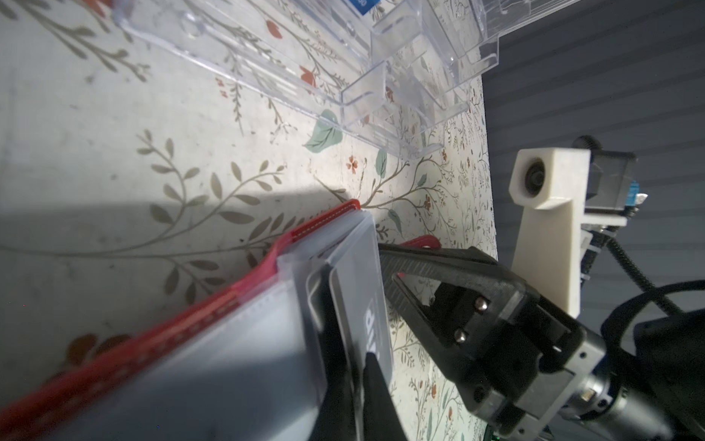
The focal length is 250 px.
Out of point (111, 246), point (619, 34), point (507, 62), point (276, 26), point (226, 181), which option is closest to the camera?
point (111, 246)

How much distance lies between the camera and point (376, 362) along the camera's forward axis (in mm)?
87

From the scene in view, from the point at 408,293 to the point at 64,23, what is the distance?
6.18 inches

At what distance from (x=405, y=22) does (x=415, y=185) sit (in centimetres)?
13.1

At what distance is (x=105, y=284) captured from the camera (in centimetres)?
6.7

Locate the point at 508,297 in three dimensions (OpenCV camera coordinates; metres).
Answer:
(0.076, 0.035, 0.123)

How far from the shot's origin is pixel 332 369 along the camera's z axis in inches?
3.28

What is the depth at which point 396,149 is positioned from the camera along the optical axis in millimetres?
206

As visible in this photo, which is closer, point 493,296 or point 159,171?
point 159,171

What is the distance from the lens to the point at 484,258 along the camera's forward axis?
161 mm

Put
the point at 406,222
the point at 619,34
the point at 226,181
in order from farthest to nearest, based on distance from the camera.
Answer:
the point at 619,34 > the point at 406,222 > the point at 226,181

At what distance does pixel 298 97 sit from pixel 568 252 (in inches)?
6.14

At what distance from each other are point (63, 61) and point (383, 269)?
0.436ft

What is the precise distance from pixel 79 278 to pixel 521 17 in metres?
0.263

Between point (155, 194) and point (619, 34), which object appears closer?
point (155, 194)

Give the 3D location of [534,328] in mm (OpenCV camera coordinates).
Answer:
(93, 52, 129)

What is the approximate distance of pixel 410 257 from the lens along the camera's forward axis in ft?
0.449

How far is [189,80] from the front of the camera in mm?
87

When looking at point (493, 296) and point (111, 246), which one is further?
point (493, 296)

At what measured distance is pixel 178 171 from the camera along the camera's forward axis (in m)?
0.082

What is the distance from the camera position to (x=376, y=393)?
7.3 centimetres

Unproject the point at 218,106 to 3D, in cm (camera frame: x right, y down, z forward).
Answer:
(-4.9, -3.9, 9.4)

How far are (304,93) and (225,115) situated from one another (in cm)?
4.5
